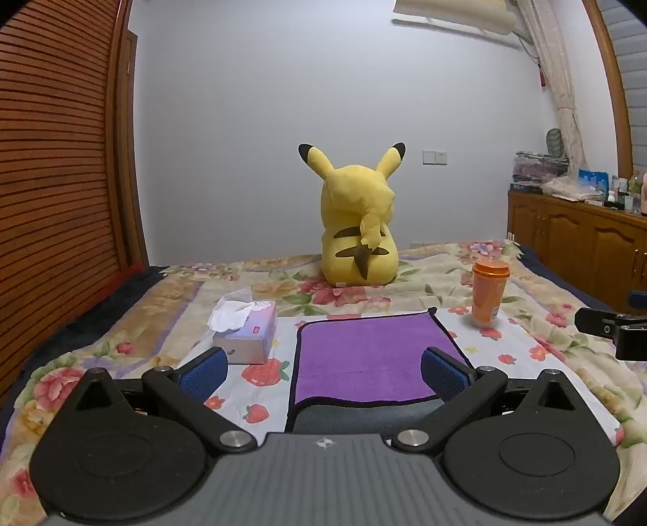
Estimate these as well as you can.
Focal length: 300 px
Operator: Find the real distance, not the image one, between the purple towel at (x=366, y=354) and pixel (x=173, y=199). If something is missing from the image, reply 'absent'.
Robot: roughly 178.7 cm
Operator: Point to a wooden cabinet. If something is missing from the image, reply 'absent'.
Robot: (x=582, y=243)
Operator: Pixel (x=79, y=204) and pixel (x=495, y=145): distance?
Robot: roughly 229.7 cm
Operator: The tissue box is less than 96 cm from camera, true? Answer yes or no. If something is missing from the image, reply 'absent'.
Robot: yes
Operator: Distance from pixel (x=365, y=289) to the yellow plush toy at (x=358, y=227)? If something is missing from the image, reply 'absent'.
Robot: roughly 18.2 cm
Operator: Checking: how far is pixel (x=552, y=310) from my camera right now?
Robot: roughly 64.6 cm
